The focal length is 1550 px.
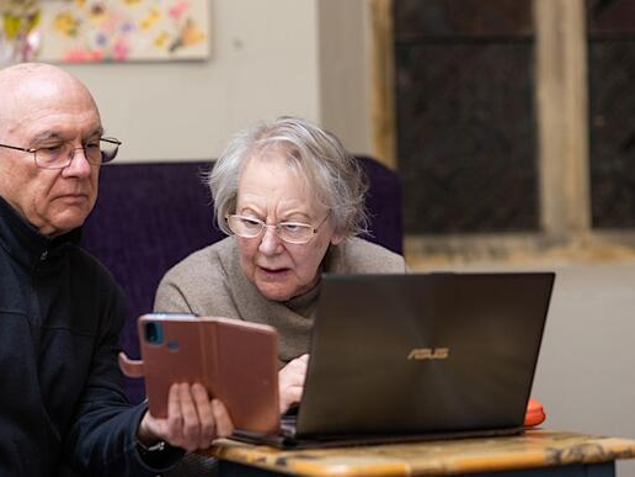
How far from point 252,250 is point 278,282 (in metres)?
0.08

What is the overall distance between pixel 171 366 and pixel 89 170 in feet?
1.66

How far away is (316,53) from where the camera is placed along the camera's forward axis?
13.0 ft

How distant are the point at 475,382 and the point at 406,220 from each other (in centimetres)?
221

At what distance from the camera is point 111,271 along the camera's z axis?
3.37 meters

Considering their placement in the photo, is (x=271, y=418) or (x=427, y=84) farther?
(x=427, y=84)

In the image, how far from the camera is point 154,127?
392 centimetres

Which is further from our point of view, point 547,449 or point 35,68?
point 35,68

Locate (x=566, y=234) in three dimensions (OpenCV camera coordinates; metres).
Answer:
(0.72, -0.01, 4.48)

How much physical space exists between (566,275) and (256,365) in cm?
233

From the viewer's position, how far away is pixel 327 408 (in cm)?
217

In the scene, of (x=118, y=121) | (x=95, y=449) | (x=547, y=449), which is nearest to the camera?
(x=547, y=449)

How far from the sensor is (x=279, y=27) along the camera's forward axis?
3970mm

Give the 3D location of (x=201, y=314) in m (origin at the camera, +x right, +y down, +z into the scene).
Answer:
(-0.21, 0.14, 2.84)

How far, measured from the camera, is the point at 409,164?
14.6 ft

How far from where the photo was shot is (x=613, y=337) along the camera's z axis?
13.7 feet

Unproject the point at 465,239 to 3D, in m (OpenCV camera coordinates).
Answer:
(0.42, 0.00, 4.43)

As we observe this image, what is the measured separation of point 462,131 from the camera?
445 cm

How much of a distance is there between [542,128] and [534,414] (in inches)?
81.8

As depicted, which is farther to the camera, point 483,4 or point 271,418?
point 483,4

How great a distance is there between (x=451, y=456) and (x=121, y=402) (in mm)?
826

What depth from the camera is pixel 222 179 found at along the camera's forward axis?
2.84 m

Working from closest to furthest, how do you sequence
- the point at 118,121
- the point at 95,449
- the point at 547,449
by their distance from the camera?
1. the point at 547,449
2. the point at 95,449
3. the point at 118,121
